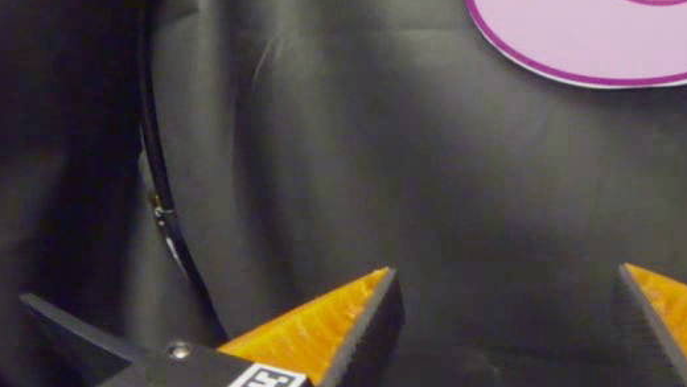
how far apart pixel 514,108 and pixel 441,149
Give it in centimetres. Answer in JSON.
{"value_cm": 6.5}
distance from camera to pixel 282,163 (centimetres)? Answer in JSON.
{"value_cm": 35.9}
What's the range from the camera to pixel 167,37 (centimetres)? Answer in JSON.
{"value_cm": 33.4}
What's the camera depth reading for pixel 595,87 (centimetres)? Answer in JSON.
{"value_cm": 25.4}
